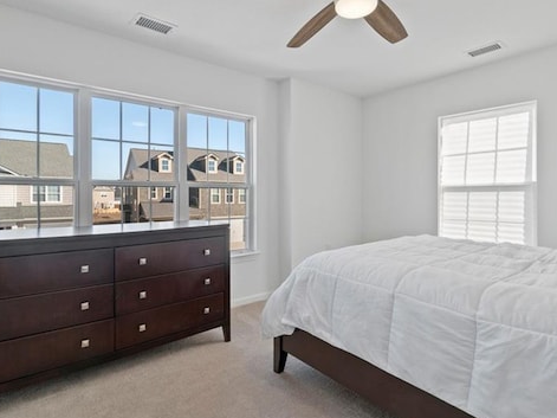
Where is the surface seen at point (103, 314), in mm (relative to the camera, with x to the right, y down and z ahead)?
(-1182, 707, 2306)

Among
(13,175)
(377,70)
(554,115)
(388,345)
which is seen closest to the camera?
(388,345)

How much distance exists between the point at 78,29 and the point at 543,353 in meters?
3.69

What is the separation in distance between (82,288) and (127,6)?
2.06 meters

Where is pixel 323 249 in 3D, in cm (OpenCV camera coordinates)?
(60, 53, 445)

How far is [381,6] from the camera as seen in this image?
1.91m

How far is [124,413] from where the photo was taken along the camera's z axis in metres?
1.96

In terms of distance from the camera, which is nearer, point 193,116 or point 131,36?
point 131,36

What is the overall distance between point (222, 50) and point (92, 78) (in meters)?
1.20

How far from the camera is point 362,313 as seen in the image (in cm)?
181

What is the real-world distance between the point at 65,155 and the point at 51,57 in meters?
0.79

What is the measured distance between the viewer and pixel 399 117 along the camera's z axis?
174 inches

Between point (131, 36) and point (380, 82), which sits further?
point (380, 82)

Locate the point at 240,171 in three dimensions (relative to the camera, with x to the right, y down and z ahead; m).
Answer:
(-0.45, -0.46, 3.98)

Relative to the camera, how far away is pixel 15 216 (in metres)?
2.68

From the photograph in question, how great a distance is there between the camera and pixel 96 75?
2.89m

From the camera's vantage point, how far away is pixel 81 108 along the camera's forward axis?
288cm

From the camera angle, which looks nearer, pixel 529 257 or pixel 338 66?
pixel 529 257

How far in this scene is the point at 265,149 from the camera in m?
4.06

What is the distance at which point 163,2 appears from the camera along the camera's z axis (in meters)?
2.42

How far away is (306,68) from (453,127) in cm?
192

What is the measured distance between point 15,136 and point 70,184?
0.52 m

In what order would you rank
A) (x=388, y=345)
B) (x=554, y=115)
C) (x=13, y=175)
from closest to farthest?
(x=388, y=345), (x=13, y=175), (x=554, y=115)
